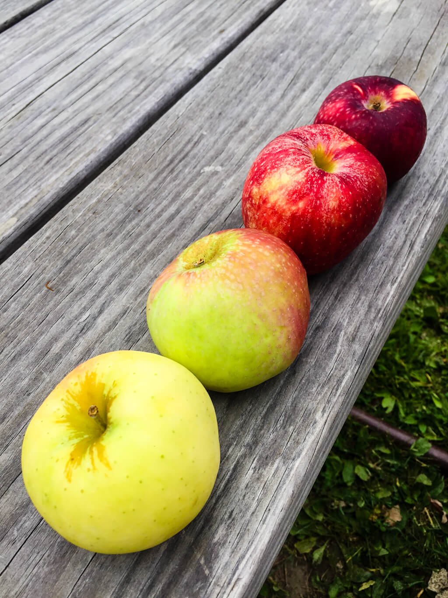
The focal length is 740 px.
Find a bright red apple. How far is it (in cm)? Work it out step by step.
Pixel: (315, 193)
Edge pixels: (251, 166), (377, 219)
Size in the image = √((377 - 251)² + (219 - 166)²) = 137 px
Actual size ≈ 7.1 cm
Depth = focal length × actual size / size in the image = 740 × 7.1 / 137 = 38.4 cm
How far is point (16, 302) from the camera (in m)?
0.41
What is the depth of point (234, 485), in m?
0.34
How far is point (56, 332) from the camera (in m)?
0.40
